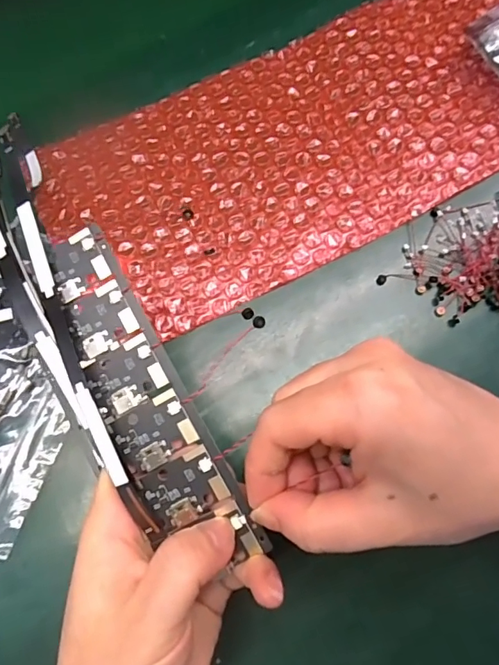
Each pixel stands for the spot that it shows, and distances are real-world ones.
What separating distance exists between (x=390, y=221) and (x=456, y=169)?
0.05 metres

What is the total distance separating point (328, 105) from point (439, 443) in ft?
0.74

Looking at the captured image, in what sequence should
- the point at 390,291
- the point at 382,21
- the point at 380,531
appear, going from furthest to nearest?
1. the point at 382,21
2. the point at 390,291
3. the point at 380,531

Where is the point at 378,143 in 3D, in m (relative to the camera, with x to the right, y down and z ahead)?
(0.075, -0.110, 0.267)

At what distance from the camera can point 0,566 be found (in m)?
0.21

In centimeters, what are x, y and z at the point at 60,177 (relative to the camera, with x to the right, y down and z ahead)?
(-10.9, -8.9, 26.4)

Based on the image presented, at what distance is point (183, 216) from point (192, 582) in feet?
0.61

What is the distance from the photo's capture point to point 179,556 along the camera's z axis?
0.14 m

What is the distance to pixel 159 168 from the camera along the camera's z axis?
10.45 inches

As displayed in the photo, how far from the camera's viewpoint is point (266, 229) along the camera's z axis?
0.831 ft

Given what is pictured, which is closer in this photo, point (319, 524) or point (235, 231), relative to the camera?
point (319, 524)

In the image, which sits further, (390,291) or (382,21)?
(382,21)

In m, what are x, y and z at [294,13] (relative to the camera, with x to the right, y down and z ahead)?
(0.029, -0.208, 0.298)

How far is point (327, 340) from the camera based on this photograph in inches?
9.42

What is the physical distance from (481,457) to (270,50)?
27.3 centimetres

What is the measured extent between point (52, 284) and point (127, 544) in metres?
0.10

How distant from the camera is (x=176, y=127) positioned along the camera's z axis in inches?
10.78

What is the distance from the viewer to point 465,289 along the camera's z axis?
24.2 cm

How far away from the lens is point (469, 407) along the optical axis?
0.427ft

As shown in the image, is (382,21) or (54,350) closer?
(54,350)

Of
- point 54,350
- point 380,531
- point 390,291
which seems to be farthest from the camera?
point 390,291

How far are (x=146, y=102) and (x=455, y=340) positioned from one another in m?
0.23

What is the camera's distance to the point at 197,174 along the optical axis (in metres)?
0.26
